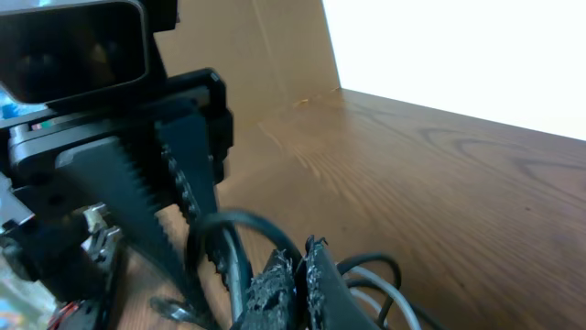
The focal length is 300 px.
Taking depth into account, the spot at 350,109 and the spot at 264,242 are 535 mm apart.
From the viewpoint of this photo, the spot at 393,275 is 340 mm away.
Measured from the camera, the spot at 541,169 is 421 mm away.
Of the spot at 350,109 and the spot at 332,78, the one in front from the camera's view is the spot at 350,109.
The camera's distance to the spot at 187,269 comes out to 110 mm.
